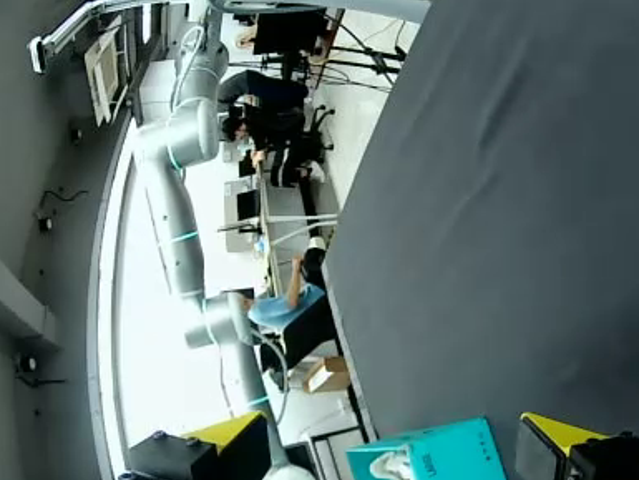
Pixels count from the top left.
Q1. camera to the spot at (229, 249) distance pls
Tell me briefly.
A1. Depth: 384.6 cm.

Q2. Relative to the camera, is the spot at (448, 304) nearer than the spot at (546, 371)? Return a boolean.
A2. false

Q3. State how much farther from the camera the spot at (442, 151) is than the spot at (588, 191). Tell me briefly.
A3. 27.2 cm, approximately.

